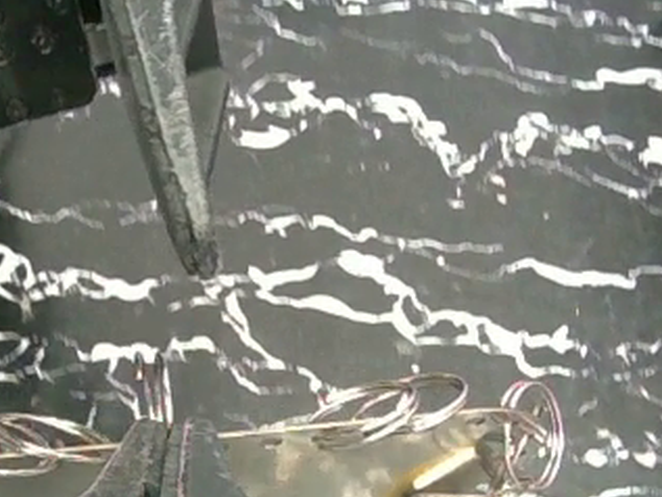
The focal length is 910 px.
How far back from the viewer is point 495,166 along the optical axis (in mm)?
479

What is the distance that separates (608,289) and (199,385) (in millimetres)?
199

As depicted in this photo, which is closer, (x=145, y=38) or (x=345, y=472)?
(x=145, y=38)

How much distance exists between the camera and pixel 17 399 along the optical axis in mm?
357

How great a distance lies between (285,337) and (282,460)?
5.9cm

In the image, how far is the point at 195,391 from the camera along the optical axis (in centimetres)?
37.4

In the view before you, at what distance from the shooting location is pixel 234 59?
0.50 meters

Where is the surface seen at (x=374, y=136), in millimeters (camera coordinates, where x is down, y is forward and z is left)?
(-56, 479, -21)

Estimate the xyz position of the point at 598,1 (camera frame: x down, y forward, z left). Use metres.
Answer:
(-0.145, 0.573, -0.155)

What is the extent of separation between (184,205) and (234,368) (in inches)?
9.44

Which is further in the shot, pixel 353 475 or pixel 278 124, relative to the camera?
pixel 278 124

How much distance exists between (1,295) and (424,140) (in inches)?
8.97

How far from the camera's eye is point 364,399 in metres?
0.39

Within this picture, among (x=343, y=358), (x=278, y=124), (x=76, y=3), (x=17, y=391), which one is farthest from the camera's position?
(x=278, y=124)

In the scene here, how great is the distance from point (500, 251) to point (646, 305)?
70 mm

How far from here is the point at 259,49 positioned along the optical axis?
0.51m

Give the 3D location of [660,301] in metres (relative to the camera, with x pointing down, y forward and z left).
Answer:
(0.026, 0.442, -0.152)

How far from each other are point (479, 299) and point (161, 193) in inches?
11.34

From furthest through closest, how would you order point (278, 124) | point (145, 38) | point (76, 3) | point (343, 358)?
point (278, 124) → point (343, 358) → point (76, 3) → point (145, 38)

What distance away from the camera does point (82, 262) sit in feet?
1.32

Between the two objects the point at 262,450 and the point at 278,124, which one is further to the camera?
the point at 278,124

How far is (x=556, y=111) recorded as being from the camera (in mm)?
510

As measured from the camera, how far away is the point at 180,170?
5.98 inches
